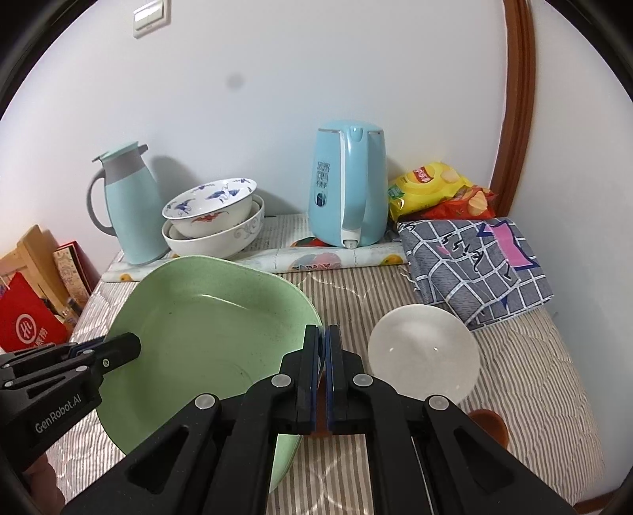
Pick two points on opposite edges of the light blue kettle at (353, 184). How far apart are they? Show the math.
True size ≈ 12.5 cm
Opposite edges: (311, 180), (387, 188)
Size in pixels = sqrt((387 - 311)^2 + (188 - 180)^2) = 76 px
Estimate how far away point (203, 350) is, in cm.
14.7
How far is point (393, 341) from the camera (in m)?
0.25
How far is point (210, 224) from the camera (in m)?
0.34
